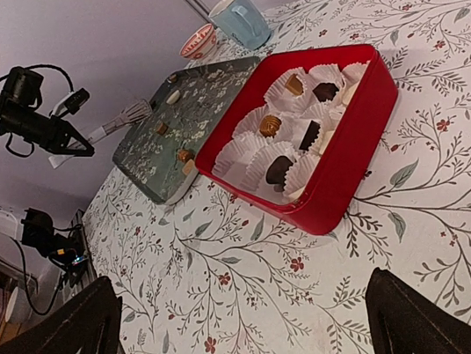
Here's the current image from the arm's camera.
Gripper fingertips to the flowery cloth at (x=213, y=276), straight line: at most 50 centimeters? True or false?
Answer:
True.
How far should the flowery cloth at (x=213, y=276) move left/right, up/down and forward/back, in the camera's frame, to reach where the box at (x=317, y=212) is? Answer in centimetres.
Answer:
Right by 9.1 centimeters, up by 9.1 centimeters, back by 7.5 centimeters.
